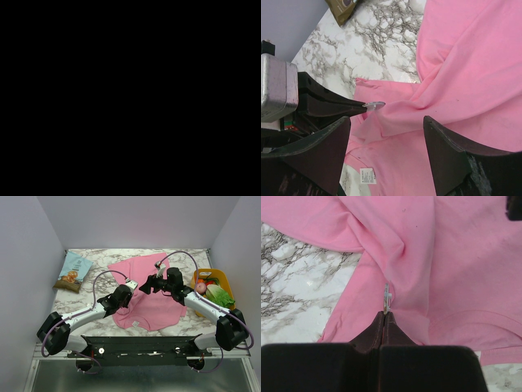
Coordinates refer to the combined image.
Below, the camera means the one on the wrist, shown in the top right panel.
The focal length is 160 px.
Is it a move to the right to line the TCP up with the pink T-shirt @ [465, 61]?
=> Yes.
